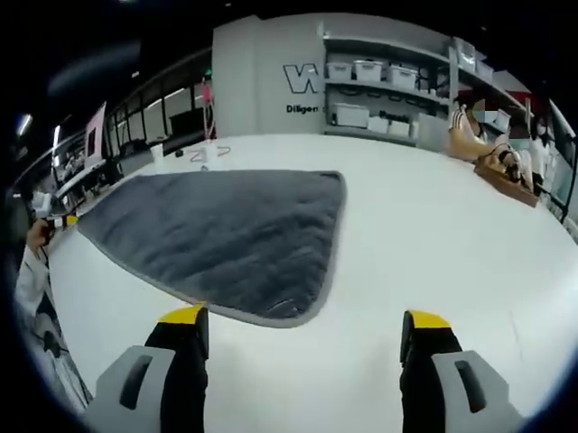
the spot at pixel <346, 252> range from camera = 0.27 m
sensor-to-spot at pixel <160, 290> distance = 0.19 m
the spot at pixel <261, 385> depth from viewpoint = 0.11 m
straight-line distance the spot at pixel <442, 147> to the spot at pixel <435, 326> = 1.20 m
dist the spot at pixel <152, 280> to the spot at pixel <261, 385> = 0.20 m
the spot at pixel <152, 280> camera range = 0.20 m
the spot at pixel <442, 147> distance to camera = 0.83 m
